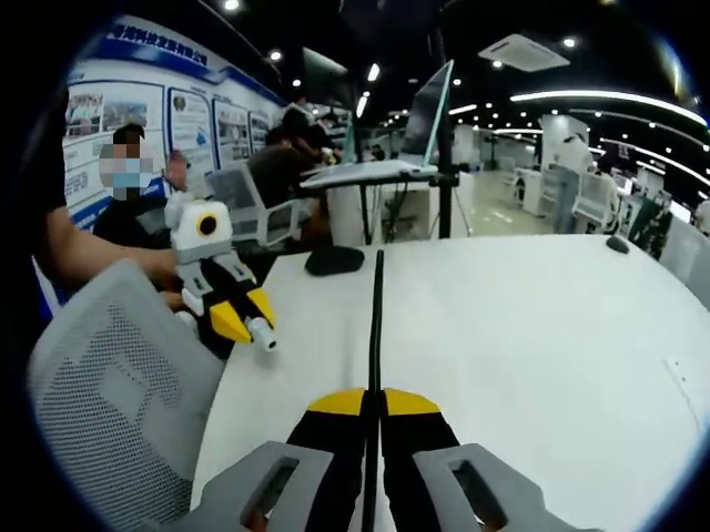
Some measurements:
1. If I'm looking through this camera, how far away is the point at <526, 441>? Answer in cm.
12 cm
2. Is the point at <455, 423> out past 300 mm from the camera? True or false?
false
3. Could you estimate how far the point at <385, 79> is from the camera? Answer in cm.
358 cm
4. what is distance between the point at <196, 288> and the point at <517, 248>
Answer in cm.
55 cm
